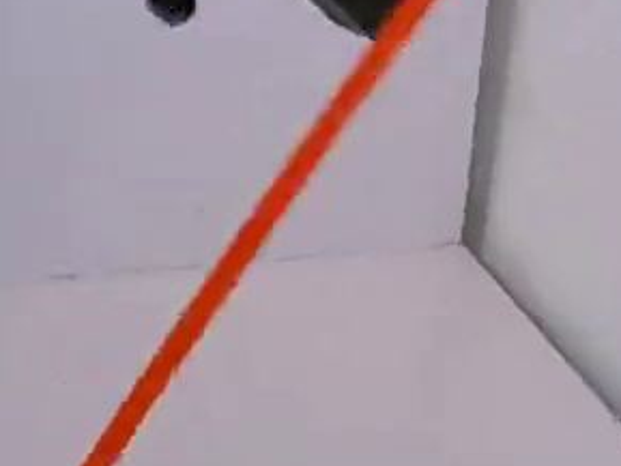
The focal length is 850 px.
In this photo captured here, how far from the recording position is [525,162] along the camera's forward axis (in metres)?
0.874

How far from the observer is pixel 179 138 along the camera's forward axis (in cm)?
84.1

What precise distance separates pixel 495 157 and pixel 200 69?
0.341m

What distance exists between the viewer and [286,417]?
674mm

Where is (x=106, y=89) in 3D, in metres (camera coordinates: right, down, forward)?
(-0.189, -0.134, 0.806)

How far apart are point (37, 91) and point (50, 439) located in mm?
325

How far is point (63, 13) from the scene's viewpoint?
771 millimetres

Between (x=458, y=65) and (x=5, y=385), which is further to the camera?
(x=458, y=65)

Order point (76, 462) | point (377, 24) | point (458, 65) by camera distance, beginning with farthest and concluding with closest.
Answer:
1. point (458, 65)
2. point (76, 462)
3. point (377, 24)

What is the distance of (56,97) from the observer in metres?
0.799

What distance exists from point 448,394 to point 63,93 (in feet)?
1.454

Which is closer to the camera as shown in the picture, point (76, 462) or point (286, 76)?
point (76, 462)

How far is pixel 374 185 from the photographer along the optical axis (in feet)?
2.996

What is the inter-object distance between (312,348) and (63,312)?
0.238 meters

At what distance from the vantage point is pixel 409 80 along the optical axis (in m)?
0.876

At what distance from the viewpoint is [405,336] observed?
2.598 feet

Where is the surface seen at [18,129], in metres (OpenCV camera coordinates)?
(-0.268, -0.095, 0.802)

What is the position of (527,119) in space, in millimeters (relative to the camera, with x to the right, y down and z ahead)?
(226, -118, 864)

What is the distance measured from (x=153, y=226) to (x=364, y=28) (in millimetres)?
702

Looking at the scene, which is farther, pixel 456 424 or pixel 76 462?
pixel 456 424

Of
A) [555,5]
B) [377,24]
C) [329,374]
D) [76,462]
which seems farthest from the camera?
[555,5]

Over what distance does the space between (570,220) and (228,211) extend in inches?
13.57

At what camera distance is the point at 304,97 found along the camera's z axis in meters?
0.856
